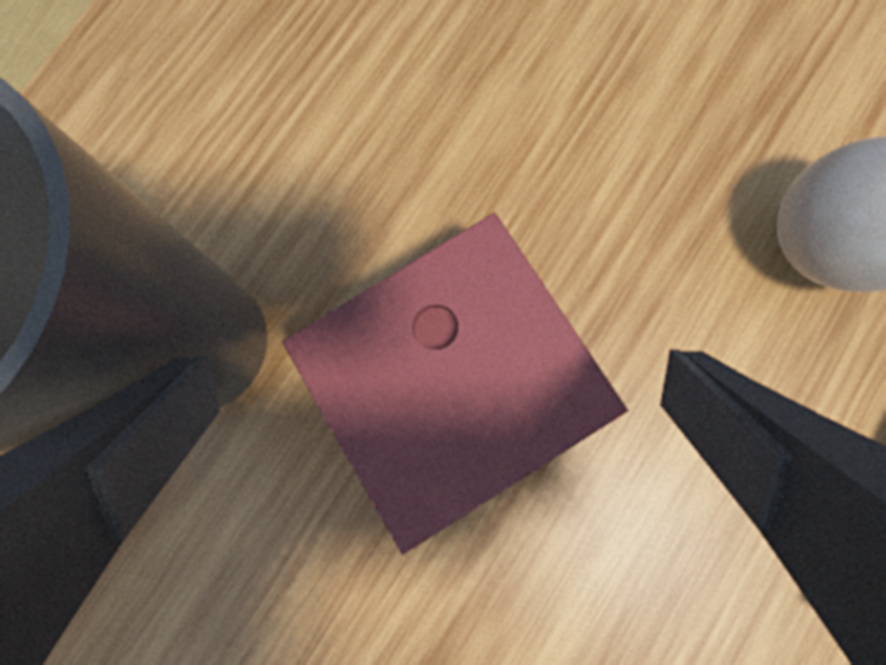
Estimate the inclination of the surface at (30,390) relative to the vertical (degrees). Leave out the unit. 6
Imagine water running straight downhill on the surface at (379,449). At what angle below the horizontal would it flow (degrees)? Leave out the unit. 0
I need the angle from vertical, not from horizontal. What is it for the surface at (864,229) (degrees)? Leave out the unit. 41
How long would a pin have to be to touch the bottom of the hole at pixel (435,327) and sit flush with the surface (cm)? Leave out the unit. 0.5
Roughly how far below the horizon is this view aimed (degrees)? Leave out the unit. 81
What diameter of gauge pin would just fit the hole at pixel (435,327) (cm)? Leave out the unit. 1.2
